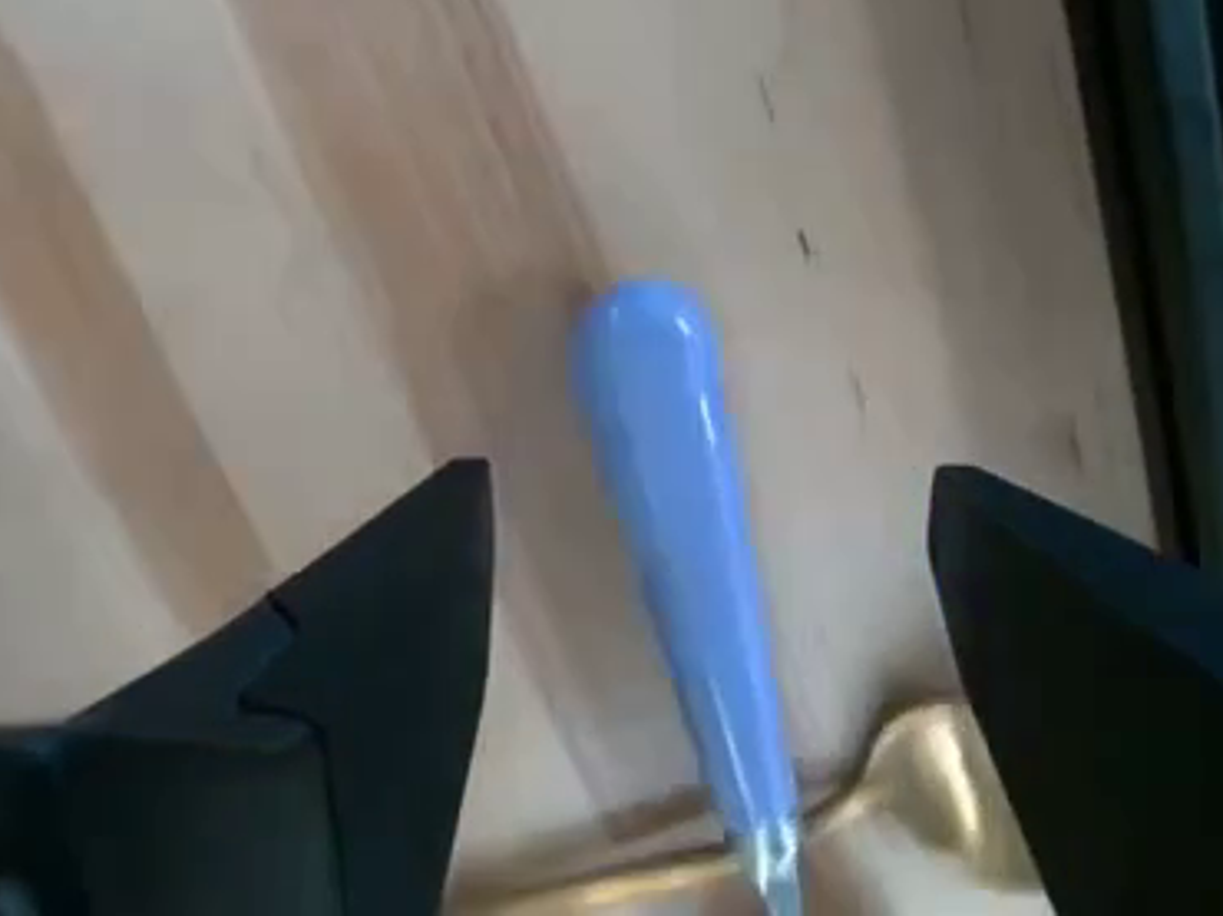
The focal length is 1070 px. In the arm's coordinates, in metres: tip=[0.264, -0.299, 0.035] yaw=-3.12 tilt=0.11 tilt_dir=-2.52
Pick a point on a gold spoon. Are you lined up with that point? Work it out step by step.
Gold spoon: pixel (930, 782)
Where the gripper would land: (696, 386)
Gap right in the picture ≈ 0.041 m
Gap up in the picture ≈ -0.075 m
Picture right, in the arm's axes = (cos(yaw), sin(yaw)) = (cos(-3.12), sin(-3.12)) = (-1.000, -0.022)
Picture up, in the arm's axes = (-sin(yaw), cos(yaw)) = (0.022, -1.000)
Move = gap right × picture right + gap up × picture up = 0.041 × (-1.000, -0.022) + (-0.075) × (0.022, -1.000) = (-0.043, 0.074) m
Target = tip + move = (0.264, -0.299) + (-0.043, 0.074) = (0.221, -0.225) m
Length of the move = √((-0.043)² + 0.074²) = 0.086 m
Lined up (within 0.02 m)? 0.086 ≥ 0.02, so no
